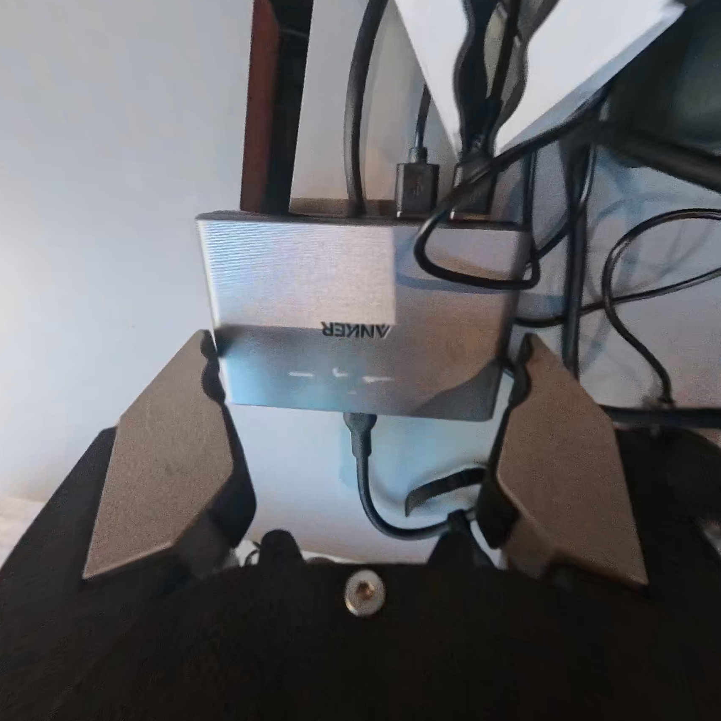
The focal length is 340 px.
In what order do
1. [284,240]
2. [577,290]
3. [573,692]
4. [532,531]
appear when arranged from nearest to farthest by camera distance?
[573,692] < [532,531] < [284,240] < [577,290]

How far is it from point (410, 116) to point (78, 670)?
16.9cm

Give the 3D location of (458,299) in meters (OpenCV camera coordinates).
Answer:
(0.033, -0.021, 0.113)

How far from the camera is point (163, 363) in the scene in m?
0.177

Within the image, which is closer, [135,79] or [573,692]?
[573,692]

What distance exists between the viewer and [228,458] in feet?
0.250

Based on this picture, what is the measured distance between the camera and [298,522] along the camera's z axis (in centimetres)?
21.1

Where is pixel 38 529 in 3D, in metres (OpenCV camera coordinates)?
(-0.058, 0.030, 0.063)

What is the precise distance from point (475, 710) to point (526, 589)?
0.054 feet

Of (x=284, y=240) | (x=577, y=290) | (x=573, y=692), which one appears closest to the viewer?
(x=573, y=692)

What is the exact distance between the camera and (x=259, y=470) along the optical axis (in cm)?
19.9

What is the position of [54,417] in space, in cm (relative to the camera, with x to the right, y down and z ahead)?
(-16.8, 3.1, 19.1)

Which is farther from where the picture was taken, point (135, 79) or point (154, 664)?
point (135, 79)

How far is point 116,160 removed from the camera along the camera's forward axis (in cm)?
14.1

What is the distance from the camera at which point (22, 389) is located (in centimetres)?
18.5

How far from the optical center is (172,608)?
0.162ft

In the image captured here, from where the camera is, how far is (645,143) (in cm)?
7.9

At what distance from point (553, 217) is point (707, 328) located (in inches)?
3.67

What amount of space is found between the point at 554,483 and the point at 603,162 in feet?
0.441

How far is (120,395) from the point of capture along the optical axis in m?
0.184

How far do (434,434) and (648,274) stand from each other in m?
0.122

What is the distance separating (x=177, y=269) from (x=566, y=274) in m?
0.176

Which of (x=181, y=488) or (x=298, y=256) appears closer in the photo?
(x=181, y=488)
